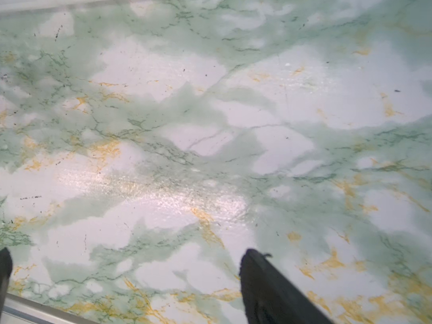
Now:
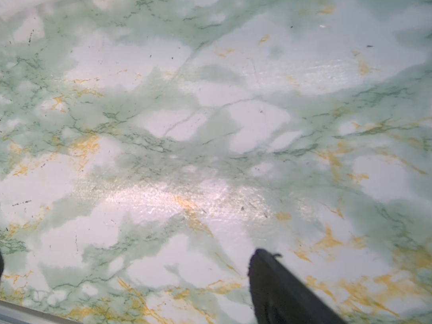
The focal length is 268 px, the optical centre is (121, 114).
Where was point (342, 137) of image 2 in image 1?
[359, 170]
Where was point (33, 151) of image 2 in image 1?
[49, 148]
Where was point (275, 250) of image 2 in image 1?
[282, 266]
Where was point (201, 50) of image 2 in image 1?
[236, 71]
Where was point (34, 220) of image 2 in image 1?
[43, 216]
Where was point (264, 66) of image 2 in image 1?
[296, 96]
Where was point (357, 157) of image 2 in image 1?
[370, 190]
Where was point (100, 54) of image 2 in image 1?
[131, 61]
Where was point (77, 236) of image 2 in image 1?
[87, 235]
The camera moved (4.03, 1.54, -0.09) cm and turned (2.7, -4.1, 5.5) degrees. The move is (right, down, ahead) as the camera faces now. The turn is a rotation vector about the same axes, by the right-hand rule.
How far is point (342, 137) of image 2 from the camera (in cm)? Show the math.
Same point in image 1: (359, 170)
Lens distortion: small
Corrected for the turn = (359, 170) rotated by (-2.7, 4.1, -5.5) degrees = (404, 162)
Shift in x = 404 - 342 = 62 px
Pixels from centre = 404 - 121 = 283 px
Depth = (focal length · move right - pixels from centre · move ahead) / shift = (268 · 4.03 - 283 · (-0.09)) / 62 = (1080.04 - (-25.47)) / 62 = 1105.51 / 62 = 17.8 cm
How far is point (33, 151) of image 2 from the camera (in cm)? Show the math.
Same point in image 1: (49, 148)
Lens distortion: small
Corrected for the turn = (49, 148) rotated by (-2.7, 4.1, -5.5) degrees = (73, 166)
Shift in x = 73 - 33 = 40 px
Pixels from centre = 73 - 121 = -48 px
Depth = (focal length · move right - pixels from centre · move ahead) / shift = (268 · 4.03 - (-48) · (-0.09)) / 40 = (1080.04 - 4.32) / 40 = 1075.72 / 40 = 26.9 cm
